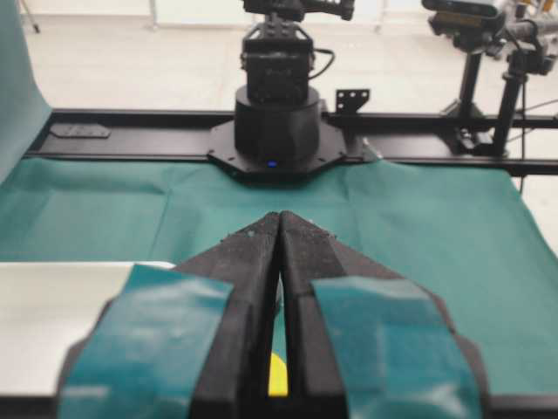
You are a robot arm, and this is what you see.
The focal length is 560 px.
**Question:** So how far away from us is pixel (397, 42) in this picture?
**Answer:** Approx. 404.5 centimeters.

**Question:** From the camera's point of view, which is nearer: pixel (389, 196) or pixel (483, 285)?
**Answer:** Pixel (483, 285).

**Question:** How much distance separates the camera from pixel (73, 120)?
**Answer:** Approx. 96.9 centimeters.

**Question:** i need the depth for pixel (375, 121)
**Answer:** Approx. 94.8 centimeters.

